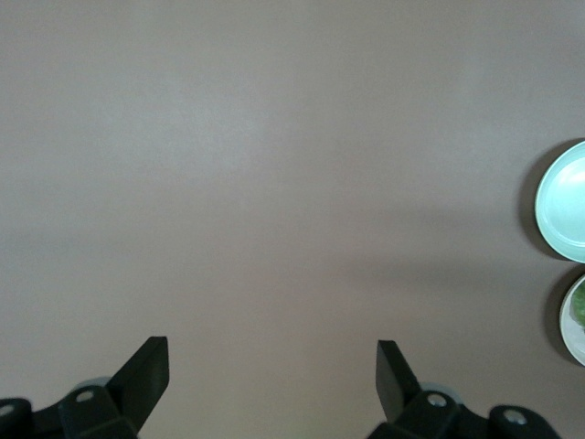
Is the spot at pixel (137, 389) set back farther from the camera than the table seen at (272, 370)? No
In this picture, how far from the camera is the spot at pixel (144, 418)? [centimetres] ~12.6 centimetres
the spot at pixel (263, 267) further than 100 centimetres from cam No
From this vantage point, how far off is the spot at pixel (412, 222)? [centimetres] ~58.4 centimetres
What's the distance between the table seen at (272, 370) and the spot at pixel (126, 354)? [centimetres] ~27.3 centimetres
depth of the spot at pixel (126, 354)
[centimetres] ~65.0 centimetres
